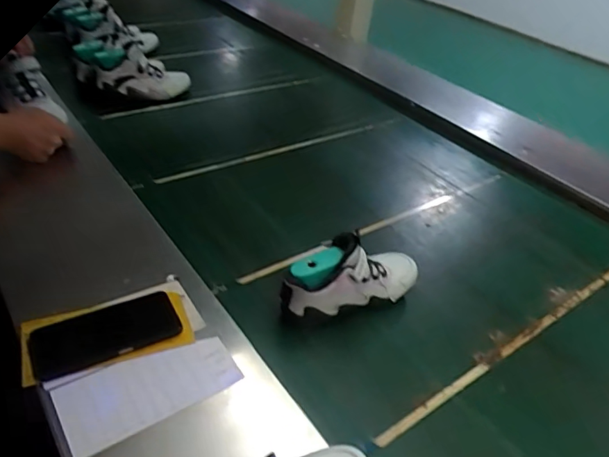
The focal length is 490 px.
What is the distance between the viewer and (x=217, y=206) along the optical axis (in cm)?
95.2

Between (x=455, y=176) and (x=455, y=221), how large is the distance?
0.179m

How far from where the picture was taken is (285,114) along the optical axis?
51.68 inches

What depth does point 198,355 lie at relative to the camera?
60.2cm

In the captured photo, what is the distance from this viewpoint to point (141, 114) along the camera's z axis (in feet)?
3.710

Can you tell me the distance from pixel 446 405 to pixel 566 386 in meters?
0.177

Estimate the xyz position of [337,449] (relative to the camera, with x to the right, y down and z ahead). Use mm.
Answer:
(33, 217, 485)

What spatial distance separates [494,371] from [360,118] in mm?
778

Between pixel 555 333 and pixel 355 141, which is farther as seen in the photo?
pixel 355 141

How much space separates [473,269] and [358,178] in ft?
1.120

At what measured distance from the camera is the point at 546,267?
86.1cm

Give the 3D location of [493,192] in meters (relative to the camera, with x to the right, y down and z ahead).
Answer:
(0.408, -0.079, 1.067)

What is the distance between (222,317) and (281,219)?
359 millimetres

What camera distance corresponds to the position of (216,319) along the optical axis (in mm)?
662

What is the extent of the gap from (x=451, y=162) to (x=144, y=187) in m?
0.670

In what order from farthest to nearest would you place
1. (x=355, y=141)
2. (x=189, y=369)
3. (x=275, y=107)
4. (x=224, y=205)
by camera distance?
(x=275, y=107) > (x=355, y=141) > (x=224, y=205) > (x=189, y=369)

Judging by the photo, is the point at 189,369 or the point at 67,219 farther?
the point at 67,219

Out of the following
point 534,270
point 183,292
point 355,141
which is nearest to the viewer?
point 183,292

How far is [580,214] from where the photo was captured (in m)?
1.012

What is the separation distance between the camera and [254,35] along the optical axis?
1.845 m

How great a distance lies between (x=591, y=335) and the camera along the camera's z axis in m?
0.739

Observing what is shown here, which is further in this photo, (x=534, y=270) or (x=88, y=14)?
(x=88, y=14)

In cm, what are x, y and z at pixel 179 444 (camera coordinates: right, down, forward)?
(-13.3, 23.0, 52.7)
